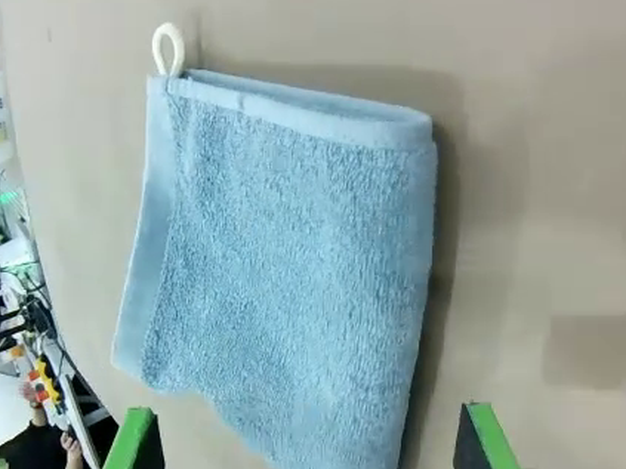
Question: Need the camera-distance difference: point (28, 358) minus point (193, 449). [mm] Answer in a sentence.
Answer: The difference in camera distance, point (28, 358) minus point (193, 449), is 1828mm.

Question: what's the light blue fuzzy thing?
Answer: It's a folded terry cloth towel.

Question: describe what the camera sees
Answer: A folded light blue towel with a white hanging loop lies on a plain beige surface, with green-tipped gripper fingers at the bottom and a cluttered background with part of a person at the left edge.

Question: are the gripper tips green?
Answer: Yes, bright green.

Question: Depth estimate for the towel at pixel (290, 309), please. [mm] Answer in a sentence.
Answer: The estimated depth of the towel at pixel (290, 309) from the camera is 226mm.

